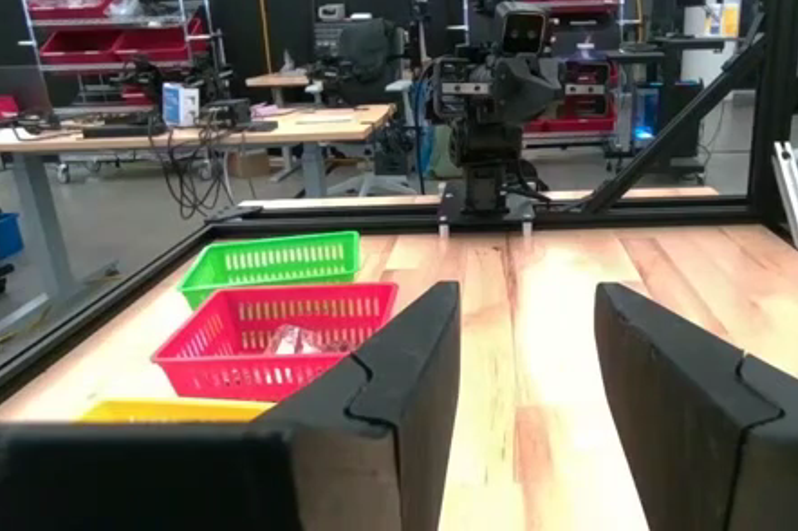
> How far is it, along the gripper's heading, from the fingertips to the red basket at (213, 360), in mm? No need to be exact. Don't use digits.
two hundred twenty-nine millimetres
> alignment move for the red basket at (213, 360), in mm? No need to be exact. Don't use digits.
left one hundred eighty-four millimetres / down one hundred sixty-seven millimetres
